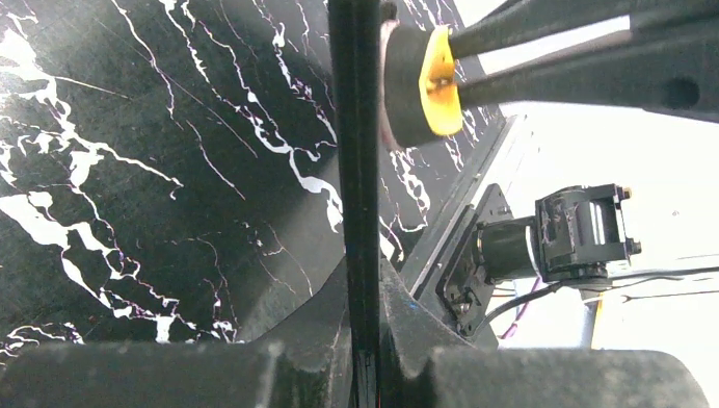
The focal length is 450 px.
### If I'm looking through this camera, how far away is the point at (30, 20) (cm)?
Approx. 20.3 cm.

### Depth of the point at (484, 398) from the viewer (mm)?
Approx. 31 mm.

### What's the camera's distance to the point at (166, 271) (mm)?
Approx. 225 mm.

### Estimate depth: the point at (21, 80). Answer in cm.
Approx. 19.5 cm.

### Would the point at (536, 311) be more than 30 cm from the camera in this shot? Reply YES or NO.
YES.

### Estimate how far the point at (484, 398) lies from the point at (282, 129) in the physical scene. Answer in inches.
Approx. 11.3 in.

